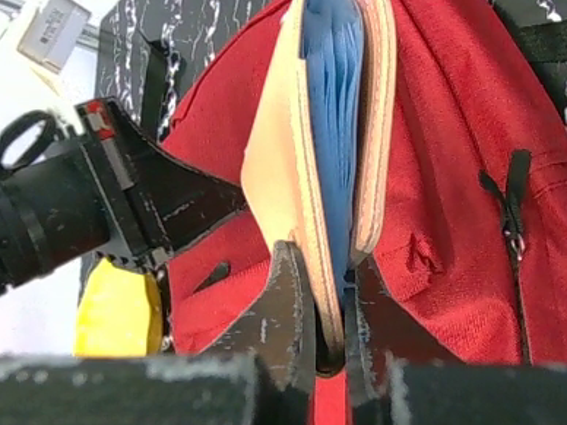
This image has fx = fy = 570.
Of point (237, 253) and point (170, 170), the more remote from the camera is point (237, 253).
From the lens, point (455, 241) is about 30 cm away.
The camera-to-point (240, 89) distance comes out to 42 cm.
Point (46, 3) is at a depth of 29 cm.
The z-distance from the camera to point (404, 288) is 30 cm.
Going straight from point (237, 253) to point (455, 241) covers 16 cm.
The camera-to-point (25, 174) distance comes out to 31 cm.
